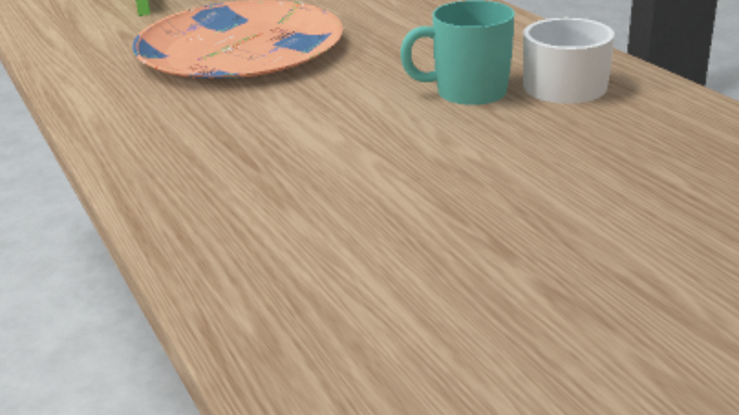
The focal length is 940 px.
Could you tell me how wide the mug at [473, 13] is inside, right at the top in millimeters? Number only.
69
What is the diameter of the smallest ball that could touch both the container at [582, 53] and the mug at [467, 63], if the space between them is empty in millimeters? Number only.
10
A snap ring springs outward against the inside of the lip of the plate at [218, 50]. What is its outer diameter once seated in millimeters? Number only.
216
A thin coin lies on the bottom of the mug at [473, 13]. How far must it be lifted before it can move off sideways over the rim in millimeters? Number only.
74
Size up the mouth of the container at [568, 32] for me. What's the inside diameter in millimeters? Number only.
70
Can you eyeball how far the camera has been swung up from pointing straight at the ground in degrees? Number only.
59
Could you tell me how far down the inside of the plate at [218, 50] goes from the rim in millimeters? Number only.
15
